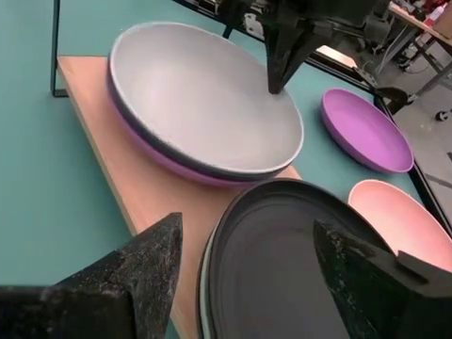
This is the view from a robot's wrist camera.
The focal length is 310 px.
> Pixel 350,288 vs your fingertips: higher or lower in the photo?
lower
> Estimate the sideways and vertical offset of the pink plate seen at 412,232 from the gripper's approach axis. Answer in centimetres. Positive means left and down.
[-27.2, 17.9]
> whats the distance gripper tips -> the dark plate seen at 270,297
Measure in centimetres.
12.2
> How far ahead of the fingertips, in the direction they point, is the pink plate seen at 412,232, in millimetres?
279
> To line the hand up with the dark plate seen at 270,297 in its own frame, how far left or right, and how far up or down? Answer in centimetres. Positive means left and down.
[-2.7, 9.8]
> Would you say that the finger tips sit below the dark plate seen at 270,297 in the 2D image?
no
